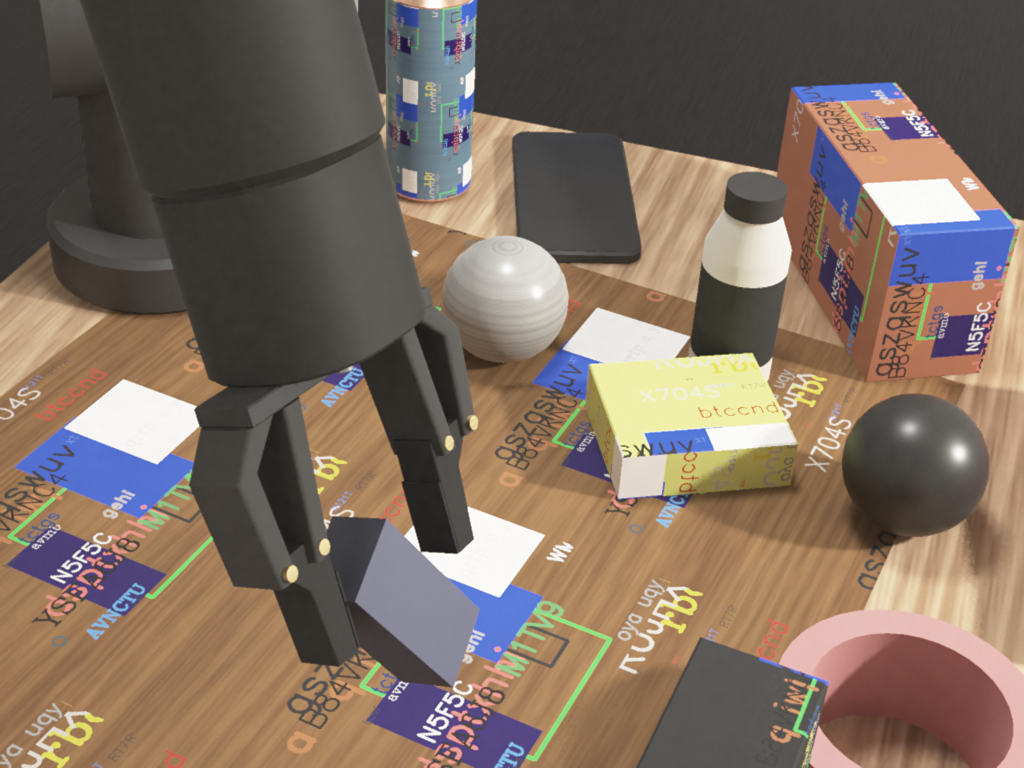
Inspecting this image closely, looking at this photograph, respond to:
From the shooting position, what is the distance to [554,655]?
66.2cm

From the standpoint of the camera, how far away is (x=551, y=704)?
0.64 m

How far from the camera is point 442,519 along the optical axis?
1.611 ft

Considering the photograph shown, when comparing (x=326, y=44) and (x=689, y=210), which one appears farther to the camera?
(x=689, y=210)

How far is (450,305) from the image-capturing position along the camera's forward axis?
2.628 feet

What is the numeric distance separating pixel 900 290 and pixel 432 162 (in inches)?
11.74

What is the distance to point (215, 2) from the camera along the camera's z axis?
15.03 inches

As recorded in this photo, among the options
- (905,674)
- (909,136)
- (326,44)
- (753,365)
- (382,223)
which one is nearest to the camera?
(326,44)

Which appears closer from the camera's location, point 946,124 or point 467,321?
point 467,321

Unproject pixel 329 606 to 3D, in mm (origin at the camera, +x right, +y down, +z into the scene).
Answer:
(-52, 63, 440)

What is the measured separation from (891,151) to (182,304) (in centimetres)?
39.5

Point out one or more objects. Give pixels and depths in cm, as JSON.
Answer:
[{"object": "phone", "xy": [575, 196], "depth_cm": 95.9}]

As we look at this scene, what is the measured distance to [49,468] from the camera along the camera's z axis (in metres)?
0.74

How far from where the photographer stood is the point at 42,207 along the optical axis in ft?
6.92

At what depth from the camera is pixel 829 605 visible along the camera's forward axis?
693 millimetres

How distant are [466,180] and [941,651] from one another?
1.525 feet

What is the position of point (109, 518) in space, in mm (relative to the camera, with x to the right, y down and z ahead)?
(-186, 62, 718)

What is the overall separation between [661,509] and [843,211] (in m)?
0.21
